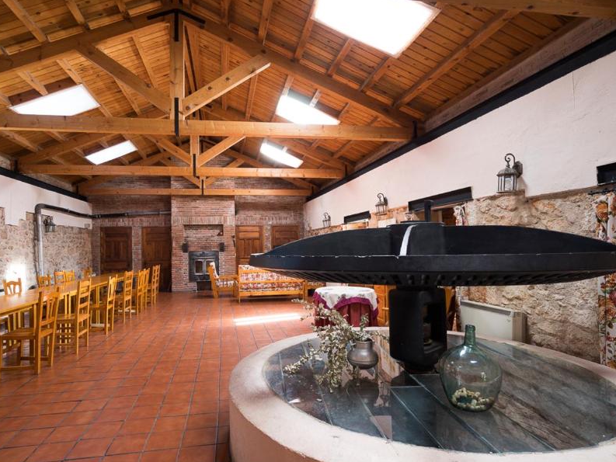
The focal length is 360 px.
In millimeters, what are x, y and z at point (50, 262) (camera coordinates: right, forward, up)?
(-6315, 8425, -781)

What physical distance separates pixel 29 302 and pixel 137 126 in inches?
106

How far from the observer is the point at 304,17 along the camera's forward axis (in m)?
4.56

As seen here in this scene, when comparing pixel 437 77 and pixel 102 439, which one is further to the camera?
pixel 437 77

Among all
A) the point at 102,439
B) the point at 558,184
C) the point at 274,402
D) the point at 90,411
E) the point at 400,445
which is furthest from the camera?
the point at 558,184

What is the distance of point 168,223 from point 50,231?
3.44 m

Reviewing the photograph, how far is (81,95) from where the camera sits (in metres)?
5.99

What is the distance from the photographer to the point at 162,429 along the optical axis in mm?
2545

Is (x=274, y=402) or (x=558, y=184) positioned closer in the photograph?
(x=274, y=402)

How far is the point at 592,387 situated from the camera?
2040 millimetres

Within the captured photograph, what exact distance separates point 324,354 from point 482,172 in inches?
114

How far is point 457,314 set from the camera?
14.8 ft

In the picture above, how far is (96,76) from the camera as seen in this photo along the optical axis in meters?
5.87

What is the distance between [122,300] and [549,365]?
6.62 meters

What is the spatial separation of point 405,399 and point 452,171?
356 cm

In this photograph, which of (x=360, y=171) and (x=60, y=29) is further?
(x=360, y=171)

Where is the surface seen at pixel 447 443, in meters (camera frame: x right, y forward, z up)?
(0.57, 1.50, -0.88)

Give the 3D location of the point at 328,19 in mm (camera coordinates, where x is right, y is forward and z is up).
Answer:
(229, 4344, 2519)

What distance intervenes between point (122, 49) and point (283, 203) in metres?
7.12

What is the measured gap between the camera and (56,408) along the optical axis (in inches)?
113

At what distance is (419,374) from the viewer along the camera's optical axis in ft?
7.57

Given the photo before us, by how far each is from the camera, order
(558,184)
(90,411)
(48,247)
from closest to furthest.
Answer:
(90,411) < (558,184) < (48,247)

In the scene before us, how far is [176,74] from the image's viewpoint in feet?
16.5
